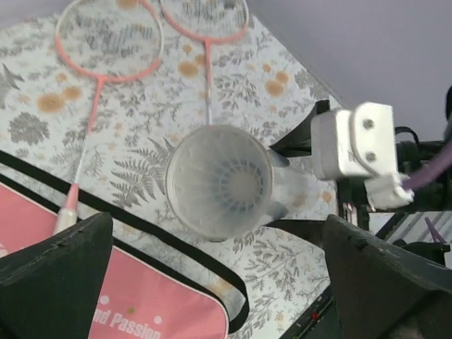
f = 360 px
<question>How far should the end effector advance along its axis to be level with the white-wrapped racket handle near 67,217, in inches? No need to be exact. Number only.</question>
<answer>8</answer>
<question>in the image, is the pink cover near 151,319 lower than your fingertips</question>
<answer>yes</answer>
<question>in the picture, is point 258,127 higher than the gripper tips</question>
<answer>yes</answer>
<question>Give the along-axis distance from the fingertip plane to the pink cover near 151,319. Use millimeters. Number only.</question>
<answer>82</answer>
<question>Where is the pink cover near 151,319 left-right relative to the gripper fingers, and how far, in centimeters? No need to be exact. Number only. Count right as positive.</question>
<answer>-9</answer>
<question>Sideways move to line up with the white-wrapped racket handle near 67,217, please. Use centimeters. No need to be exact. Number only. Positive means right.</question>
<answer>-21</answer>
